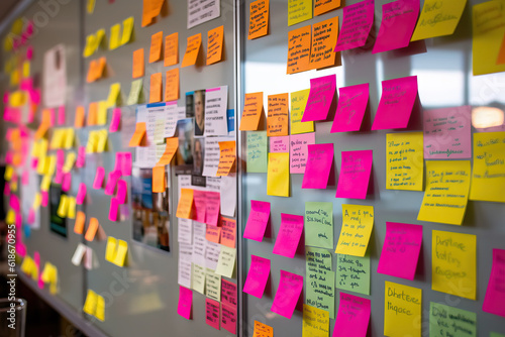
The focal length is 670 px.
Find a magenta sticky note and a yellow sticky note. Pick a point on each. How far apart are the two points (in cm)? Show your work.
Magenta sticky note: pixel (400, 250), depth ~ 85.0 cm
Yellow sticky note: pixel (445, 192), depth ~ 80.8 cm
Difference in the image plane ~ 8.9 cm
Depth difference = 85.0 - 80.8 = 4.2 cm
Straight-line distance = sqrt(difference in the image plane**2 + depth difference**2) = sqrt(8.9**2 + 4.2**2) = 9.8 cm
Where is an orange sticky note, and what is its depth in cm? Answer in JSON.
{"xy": [251, 112], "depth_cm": 105.6}
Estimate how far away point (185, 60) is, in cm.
120.6
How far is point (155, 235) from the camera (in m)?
1.330
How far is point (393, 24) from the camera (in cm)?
85.5
